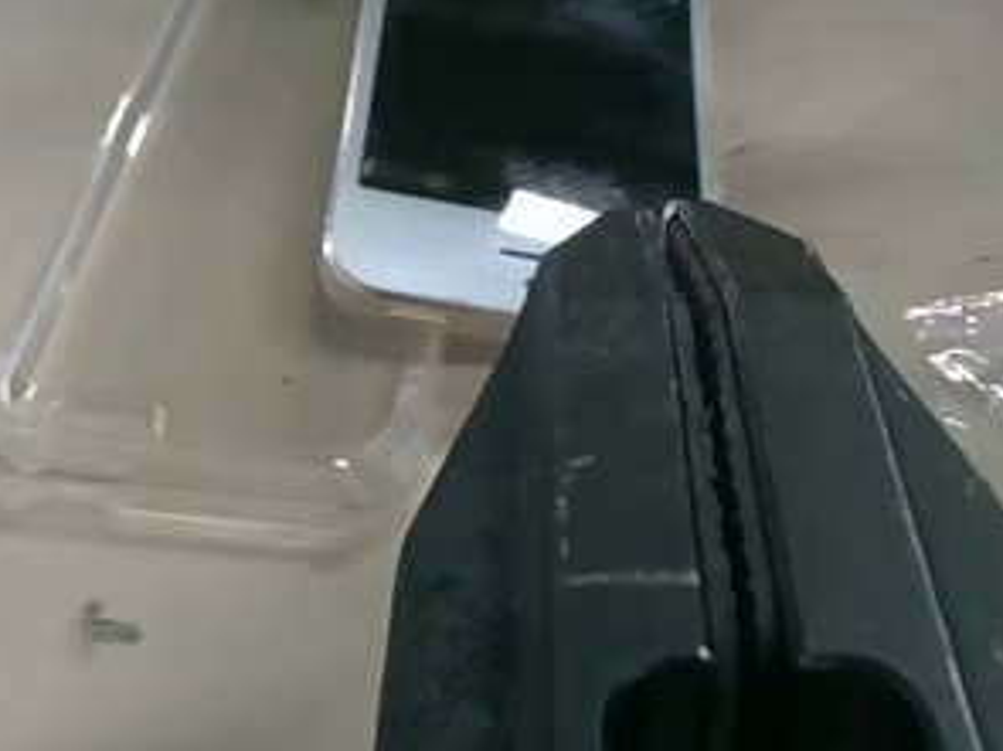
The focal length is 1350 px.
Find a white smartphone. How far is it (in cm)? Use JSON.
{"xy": [532, 49], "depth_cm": 20.2}
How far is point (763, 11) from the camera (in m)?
0.223
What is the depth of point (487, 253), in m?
0.177
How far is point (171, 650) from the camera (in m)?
0.154
